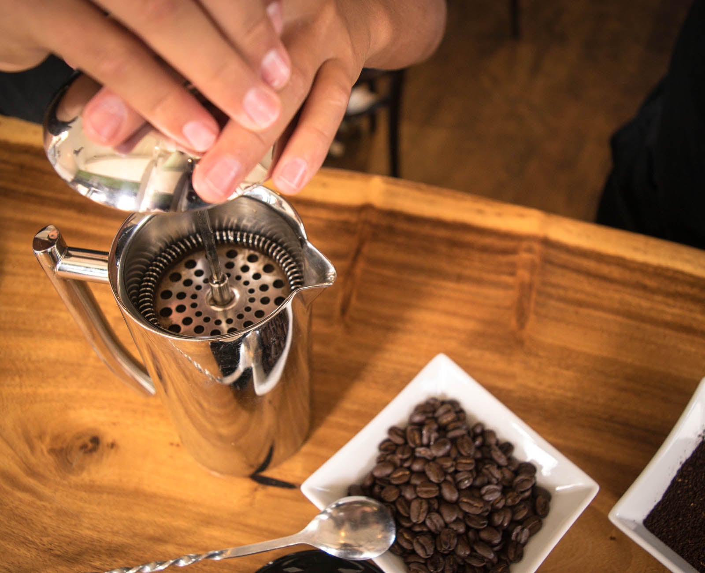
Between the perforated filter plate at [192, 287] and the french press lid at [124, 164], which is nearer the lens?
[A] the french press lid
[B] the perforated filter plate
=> A
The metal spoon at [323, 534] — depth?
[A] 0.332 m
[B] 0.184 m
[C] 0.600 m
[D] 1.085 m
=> C
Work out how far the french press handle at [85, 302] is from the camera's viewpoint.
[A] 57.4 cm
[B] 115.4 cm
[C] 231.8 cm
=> A
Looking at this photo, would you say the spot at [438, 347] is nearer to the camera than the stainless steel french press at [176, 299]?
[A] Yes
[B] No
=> B
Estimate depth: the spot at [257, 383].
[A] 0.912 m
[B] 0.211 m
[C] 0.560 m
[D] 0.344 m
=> C
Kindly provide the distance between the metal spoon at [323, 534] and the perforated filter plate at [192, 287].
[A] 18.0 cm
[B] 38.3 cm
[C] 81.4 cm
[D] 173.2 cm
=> A
